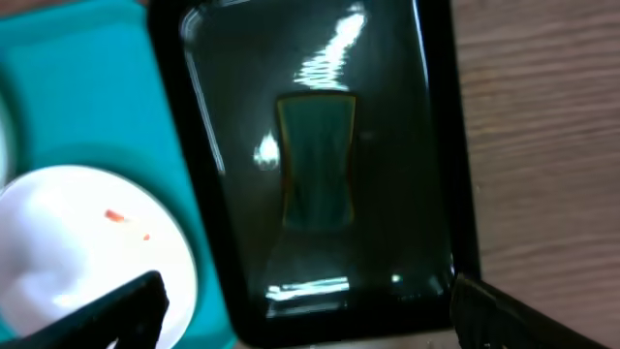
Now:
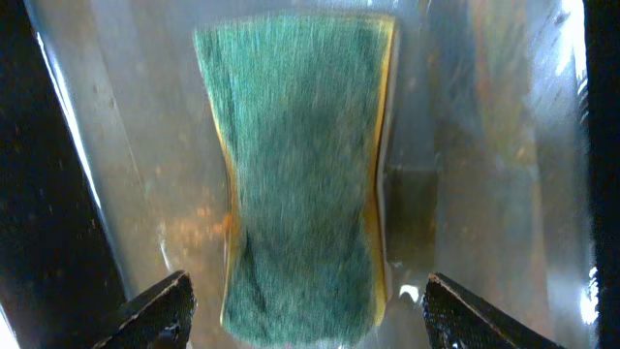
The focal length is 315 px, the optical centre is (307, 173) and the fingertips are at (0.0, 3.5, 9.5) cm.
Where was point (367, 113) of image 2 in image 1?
[346, 132]
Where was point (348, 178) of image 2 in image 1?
[339, 159]
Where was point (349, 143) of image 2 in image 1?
[339, 145]
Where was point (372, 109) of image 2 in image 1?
[348, 130]
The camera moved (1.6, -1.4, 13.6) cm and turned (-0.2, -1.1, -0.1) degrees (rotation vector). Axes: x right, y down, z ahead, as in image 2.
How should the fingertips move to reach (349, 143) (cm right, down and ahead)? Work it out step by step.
Same point in image 1: (339, 145)
Lens distortion: small
Without the rotation = (339, 145) rotated by (0.2, 1.1, 0.1) degrees = (345, 144)
Disparity in x = 345 - 349 = -4 px, too small to triangulate
Estimated depth ~ 8.5 cm
Right of the camera = (x - centre x) * depth / focal length = (349 - 307) * 8.5 / 315 = 1.1 cm
Down from the camera = (y - centre y) * depth / focal length = (143 - 173) * 8.5 / 315 = -0.8 cm
From the fingertips = (right, down, depth) - fingertips = (1.1, -0.8, 8.5) - (0.0, 3.5, 9.5) = (1.1, -4.3, -1.0) cm
Would the fingertips close on that exact spot? no
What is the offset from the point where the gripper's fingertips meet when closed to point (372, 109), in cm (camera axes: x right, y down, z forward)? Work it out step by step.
Same point in image 1: (348, 130)
Lens distortion: small
Without the rotation = (348, 130) rotated by (0.2, 1.1, 0.1) degrees = (354, 129)
Disparity in y = 129 - 109 = 20 px
Pixels from centre = 129 - 173 = -44 px
Depth = (focal length * move down - pixels from centre * move ahead) / disparity = (315 * (-1.4) - (-44) * 13.6) / 20 = (-441 - (-598.4)) / 20 = 157.4 / 20 = 7.9 cm
Right of the camera = (x - centre x) * depth / focal length = (372 - 307) * 7.9 / 315 = 1.6 cm
Down from the camera = (y - centre y) * depth / focal length = (109 - 173) * 7.9 / 315 = -1.6 cm
From the fingertips = (right, down, depth) - fingertips = (1.6, -1.6, 7.9) - (0.0, 3.5, 9.5) = (1.6, -5.1, -1.6) cm
Would the fingertips close on that exact spot? no
